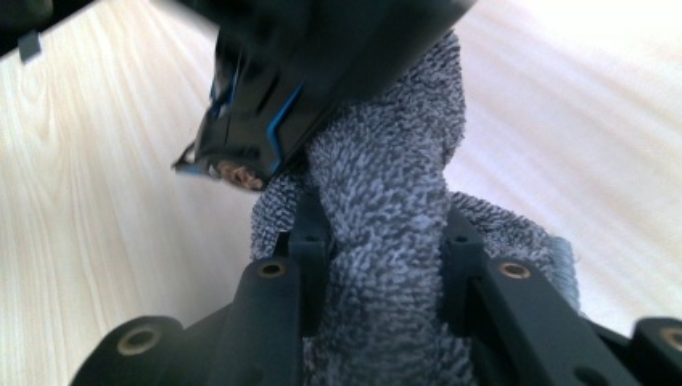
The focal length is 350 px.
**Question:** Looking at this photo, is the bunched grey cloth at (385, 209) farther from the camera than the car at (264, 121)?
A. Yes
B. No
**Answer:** B. No

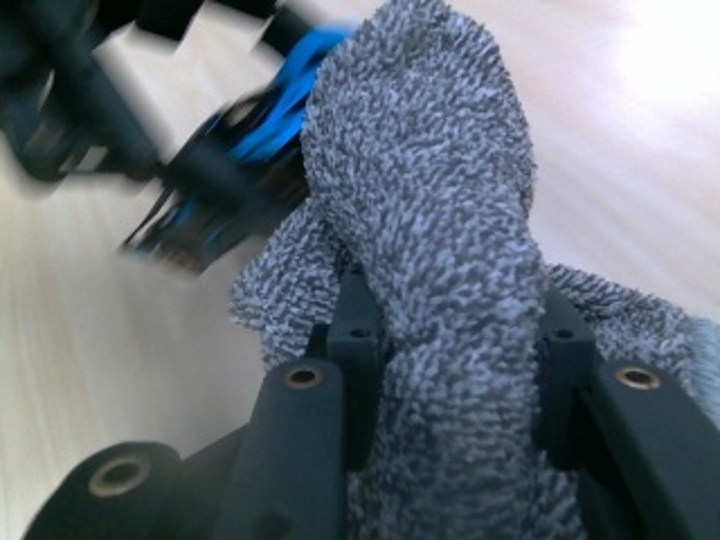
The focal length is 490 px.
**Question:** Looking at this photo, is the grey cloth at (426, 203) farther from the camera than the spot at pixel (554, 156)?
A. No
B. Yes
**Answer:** A. No

